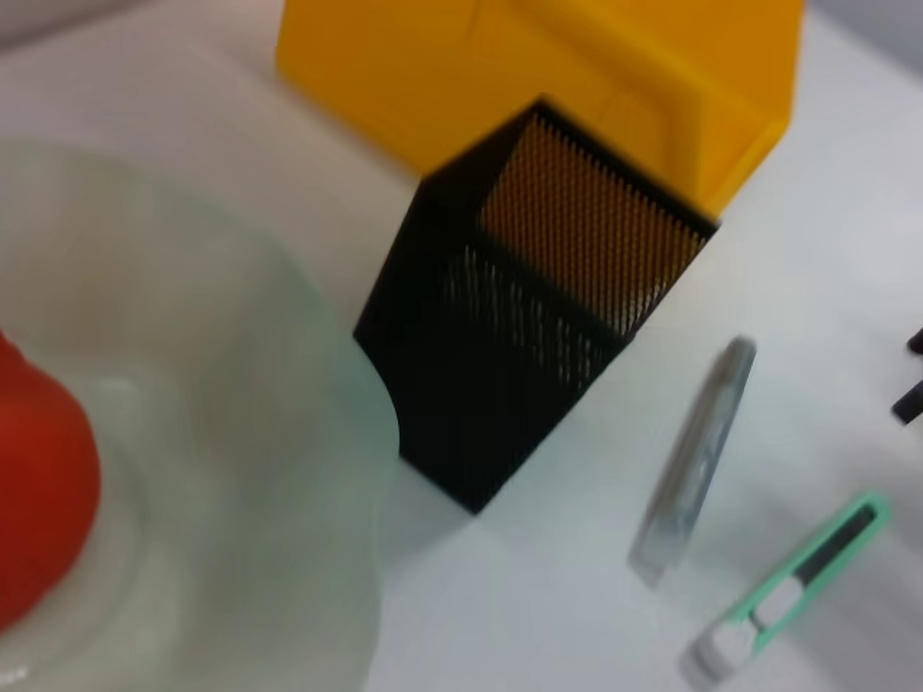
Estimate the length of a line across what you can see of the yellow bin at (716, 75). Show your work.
Actual size ≈ 22.3 cm
Opposite edges: (328, 107), (791, 107)
Size in the image = 791 − 328 = 463 px
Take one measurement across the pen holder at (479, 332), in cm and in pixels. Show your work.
Actual size ≈ 7.0 cm
Opposite edges: (404, 222), (599, 373)
Size in the image = √((599 − 404)² + (373 − 222)²) = 247 px
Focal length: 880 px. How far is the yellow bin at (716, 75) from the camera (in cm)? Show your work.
Distance from the camera = focal length × actual size / size in the image = 880 × 22.3 / 463 = 42.4 cm
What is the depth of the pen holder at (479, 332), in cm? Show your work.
Distance from the camera = focal length × actual size / size in the image = 880 × 7.0 / 247 = 24.9 cm
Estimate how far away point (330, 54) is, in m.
0.40
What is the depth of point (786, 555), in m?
0.35
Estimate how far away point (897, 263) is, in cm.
52.6
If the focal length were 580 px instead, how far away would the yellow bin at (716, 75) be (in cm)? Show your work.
Distance from the camera = focal length × actual size / size in the image = 580 × 22.3 / 463 = 27.9 cm
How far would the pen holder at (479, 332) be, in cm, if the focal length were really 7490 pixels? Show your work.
Distance from the camera = focal length × actual size / size in the image = 7490 × 7.0 / 247 = 212.3 cm
